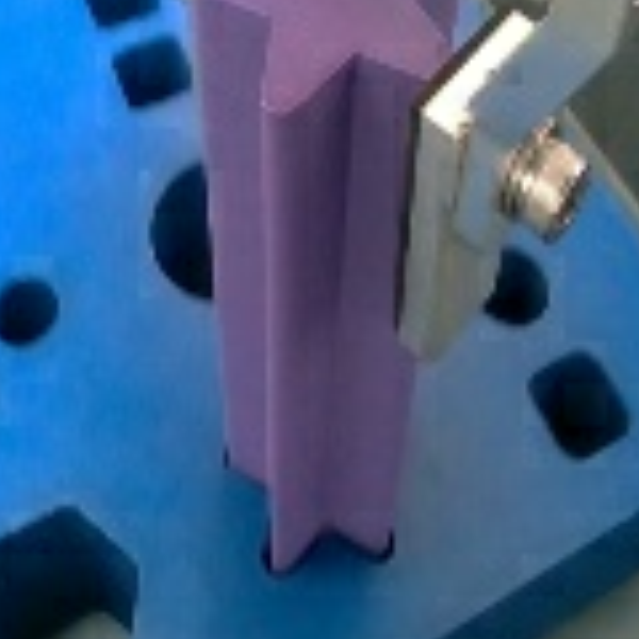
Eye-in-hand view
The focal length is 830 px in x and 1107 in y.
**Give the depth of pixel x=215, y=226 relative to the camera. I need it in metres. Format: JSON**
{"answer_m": 0.153}

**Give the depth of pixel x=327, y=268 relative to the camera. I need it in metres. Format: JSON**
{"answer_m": 0.140}

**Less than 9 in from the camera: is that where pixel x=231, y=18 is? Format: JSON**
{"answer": true}

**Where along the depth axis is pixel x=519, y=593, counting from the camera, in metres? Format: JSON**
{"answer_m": 0.202}

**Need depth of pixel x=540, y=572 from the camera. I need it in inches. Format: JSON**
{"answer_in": 7.9}

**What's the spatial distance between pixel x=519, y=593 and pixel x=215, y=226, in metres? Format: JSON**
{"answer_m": 0.105}

